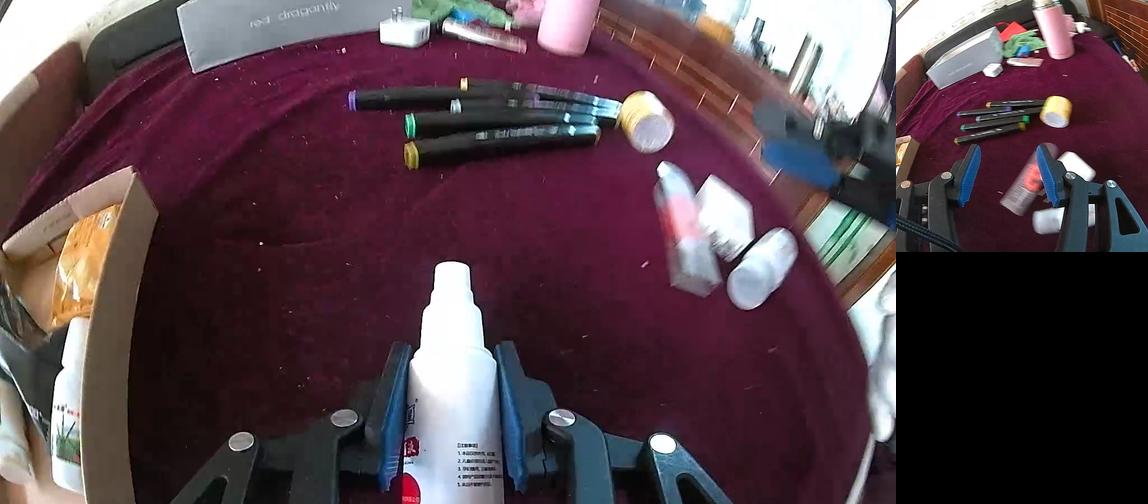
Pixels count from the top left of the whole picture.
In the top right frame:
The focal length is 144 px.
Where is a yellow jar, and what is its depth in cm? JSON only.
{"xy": [1057, 111], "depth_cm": 19.1}
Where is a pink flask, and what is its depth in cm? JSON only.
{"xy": [1053, 29], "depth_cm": 27.9}
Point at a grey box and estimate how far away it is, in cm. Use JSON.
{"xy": [966, 61], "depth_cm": 44.2}
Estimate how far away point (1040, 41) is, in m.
0.424
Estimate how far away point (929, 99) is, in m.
0.534
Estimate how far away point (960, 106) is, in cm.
38.2
